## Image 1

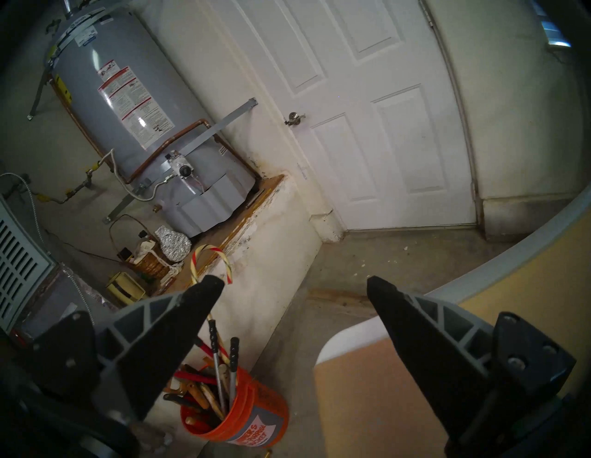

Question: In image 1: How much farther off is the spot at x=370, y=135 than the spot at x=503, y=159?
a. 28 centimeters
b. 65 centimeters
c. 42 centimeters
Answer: a. 28 centimeters

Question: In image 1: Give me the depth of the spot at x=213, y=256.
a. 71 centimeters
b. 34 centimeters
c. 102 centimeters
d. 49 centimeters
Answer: c. 102 centimeters

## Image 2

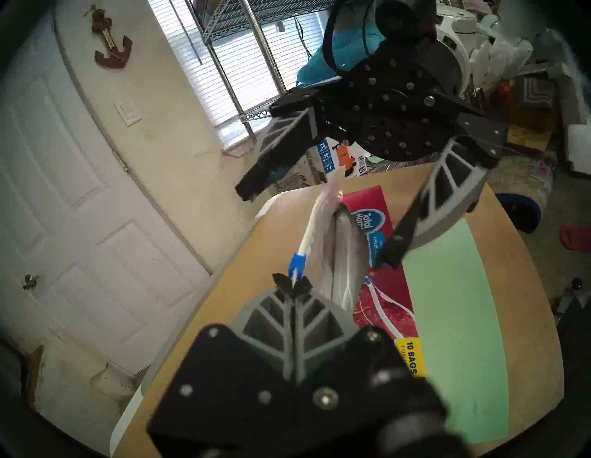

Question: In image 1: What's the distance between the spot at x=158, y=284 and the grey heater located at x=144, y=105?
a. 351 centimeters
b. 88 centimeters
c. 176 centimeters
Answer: b. 88 centimeters

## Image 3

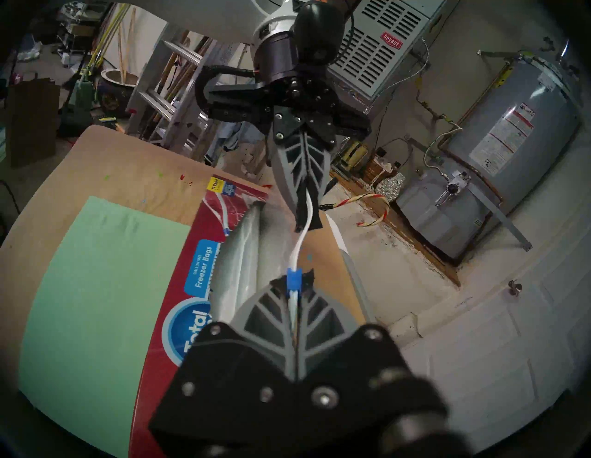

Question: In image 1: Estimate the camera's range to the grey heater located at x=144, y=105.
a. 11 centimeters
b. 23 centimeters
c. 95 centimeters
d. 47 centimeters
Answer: c. 95 centimeters

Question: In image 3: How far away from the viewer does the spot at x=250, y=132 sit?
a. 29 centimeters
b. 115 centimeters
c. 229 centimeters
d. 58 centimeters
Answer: b. 115 centimeters

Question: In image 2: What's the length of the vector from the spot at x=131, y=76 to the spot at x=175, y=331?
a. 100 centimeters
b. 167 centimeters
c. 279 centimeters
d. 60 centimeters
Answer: a. 100 centimeters

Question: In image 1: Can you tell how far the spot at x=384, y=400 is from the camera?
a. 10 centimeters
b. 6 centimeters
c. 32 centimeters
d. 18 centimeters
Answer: d. 18 centimeters

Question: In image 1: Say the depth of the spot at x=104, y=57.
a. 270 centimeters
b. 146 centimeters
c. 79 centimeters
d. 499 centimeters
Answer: c. 79 centimeters

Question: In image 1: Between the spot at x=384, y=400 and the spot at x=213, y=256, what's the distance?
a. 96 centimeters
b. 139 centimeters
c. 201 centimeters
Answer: a. 96 centimeters

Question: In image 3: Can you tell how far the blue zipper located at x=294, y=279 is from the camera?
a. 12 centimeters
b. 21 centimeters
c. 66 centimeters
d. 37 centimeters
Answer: a. 12 centimeters

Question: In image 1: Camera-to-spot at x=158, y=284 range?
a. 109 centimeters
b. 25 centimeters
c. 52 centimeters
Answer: a. 109 centimeters

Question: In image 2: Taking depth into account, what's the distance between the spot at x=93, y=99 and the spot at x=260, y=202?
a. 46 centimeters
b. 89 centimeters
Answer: b. 89 centimeters

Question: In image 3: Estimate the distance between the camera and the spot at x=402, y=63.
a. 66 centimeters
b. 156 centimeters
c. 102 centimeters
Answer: c. 102 centimeters

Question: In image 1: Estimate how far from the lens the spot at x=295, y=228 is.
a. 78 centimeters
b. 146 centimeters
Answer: b. 146 centimeters

